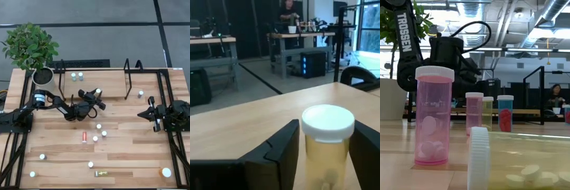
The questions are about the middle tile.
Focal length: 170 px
### Please find the distance between the yellow bottle at pixel (327, 142) and the gripper's fingertips. Tell me briefly.
2.5 centimeters.

